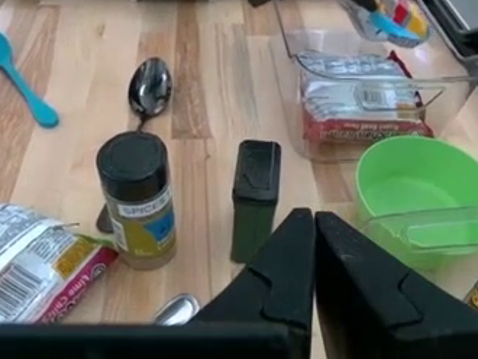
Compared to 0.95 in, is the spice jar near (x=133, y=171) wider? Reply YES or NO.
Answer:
YES
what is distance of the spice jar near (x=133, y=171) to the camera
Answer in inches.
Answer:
About 11.3 in
